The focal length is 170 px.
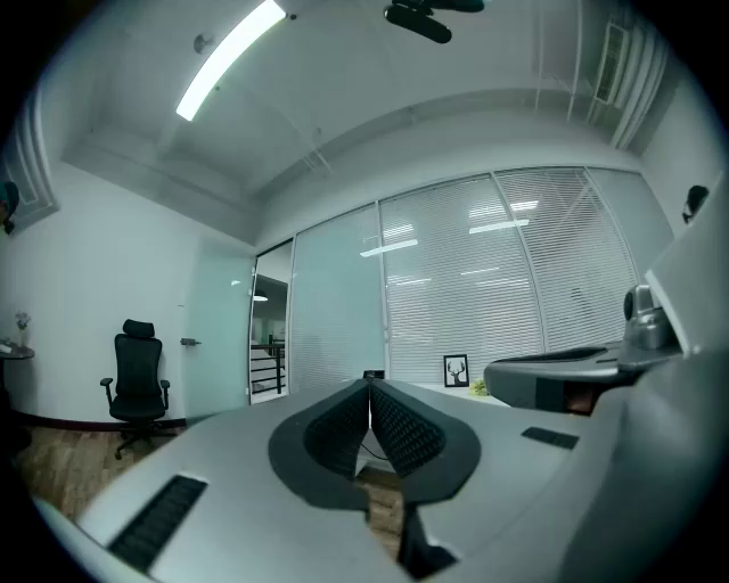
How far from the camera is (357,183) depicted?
1.73 m

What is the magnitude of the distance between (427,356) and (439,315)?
0.990ft

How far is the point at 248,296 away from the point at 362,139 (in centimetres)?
275.0

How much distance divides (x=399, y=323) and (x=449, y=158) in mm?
1617

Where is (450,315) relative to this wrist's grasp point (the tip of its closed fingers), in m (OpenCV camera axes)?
(0.572, 0.107, 1.010)

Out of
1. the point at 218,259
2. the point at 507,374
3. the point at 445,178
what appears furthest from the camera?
the point at 218,259

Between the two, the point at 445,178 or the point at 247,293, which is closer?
the point at 445,178

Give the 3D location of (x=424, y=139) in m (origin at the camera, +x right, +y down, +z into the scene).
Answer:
(0.626, -1.683, 1.454)

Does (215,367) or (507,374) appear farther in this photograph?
(215,367)

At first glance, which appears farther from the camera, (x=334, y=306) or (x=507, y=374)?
(x=334, y=306)

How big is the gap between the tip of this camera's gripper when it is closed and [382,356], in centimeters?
125.8

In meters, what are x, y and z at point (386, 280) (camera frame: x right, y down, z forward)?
(0.160, -0.100, 1.384)

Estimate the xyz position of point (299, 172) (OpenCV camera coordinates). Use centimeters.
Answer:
(-106.1, -188.6, 225.6)

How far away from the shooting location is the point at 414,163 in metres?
1.46

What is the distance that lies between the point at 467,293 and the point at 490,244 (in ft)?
1.34

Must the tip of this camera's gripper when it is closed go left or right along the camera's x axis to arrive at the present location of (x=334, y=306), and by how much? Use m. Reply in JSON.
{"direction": "left", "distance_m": 0.310}

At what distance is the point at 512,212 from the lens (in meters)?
1.01

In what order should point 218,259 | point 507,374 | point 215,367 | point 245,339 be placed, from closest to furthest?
1. point 507,374
2. point 215,367
3. point 218,259
4. point 245,339

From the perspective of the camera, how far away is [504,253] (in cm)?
101.4

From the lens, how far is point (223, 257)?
1.98 metres

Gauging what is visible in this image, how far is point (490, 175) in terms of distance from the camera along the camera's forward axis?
3.677ft

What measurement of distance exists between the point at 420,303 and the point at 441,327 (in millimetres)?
227

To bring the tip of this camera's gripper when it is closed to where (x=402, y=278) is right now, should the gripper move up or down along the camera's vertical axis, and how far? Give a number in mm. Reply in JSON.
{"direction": "up", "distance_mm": 169}

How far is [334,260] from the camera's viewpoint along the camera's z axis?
5.480ft

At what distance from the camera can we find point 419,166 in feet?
4.67

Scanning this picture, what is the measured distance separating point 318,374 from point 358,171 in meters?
2.24

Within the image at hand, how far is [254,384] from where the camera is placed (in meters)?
2.32
